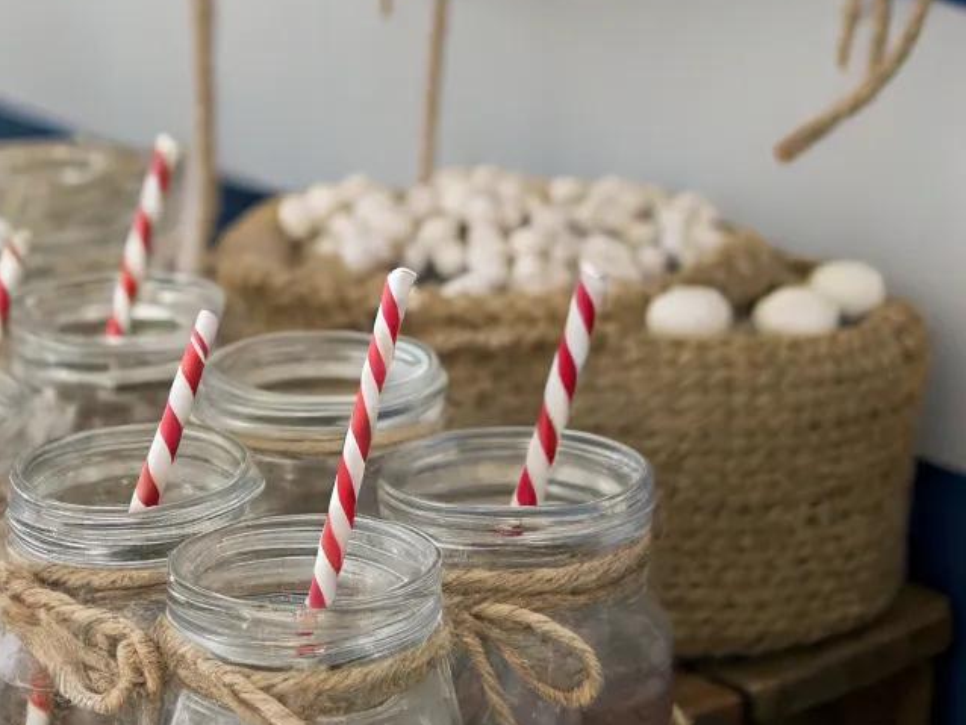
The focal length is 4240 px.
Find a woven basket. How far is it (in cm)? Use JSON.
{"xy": [695, 412], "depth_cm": 118.5}
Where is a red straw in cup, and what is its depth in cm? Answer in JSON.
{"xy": [336, 545], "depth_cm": 94.2}
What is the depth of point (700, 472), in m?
1.190
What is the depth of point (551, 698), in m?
0.999
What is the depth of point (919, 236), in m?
1.264
